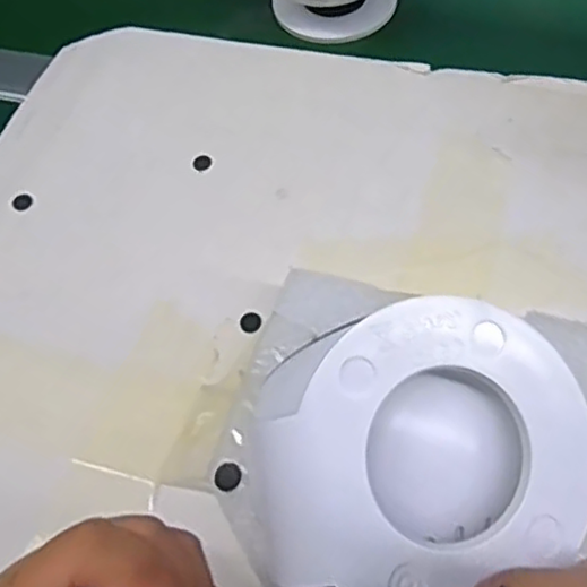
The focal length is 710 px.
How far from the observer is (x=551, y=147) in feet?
1.26

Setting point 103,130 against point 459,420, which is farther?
point 103,130

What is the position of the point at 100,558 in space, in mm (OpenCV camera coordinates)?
(-46, 63, 200)

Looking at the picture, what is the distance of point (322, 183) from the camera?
39.8cm

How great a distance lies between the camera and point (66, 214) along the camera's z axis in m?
0.41

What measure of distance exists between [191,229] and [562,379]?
241mm

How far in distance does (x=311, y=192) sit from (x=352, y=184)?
23mm

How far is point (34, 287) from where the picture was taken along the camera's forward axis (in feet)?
1.30

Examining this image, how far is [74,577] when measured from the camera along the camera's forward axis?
19.8 cm

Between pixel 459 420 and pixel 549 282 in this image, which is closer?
pixel 459 420

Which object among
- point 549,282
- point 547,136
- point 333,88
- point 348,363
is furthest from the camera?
point 333,88

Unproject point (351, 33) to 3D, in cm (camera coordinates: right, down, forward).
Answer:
(3.8, -17.6, 45.8)

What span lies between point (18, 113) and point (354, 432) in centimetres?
34.8

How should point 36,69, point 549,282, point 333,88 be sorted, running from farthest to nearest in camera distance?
point 36,69 → point 333,88 → point 549,282

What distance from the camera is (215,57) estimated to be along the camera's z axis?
0.45 meters

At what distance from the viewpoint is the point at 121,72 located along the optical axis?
454 mm

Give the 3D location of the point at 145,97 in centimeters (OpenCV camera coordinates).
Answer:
(-9.2, -12.3, 44.1)

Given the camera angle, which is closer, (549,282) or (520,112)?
(549,282)

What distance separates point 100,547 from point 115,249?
0.22 meters

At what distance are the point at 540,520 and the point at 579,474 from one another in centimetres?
1.7

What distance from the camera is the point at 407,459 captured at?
0.22 meters

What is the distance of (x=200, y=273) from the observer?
0.39 metres

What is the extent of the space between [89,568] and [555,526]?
0.12 metres
